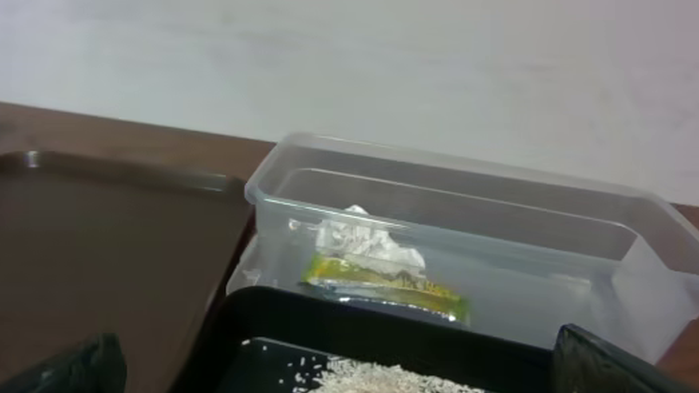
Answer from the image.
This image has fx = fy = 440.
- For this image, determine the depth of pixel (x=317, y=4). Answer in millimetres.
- around 530 mm
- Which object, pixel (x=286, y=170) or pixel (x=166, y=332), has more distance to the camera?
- pixel (x=286, y=170)
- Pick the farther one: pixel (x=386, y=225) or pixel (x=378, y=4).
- pixel (x=378, y=4)
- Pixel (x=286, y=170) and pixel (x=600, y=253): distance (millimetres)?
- around 283 mm
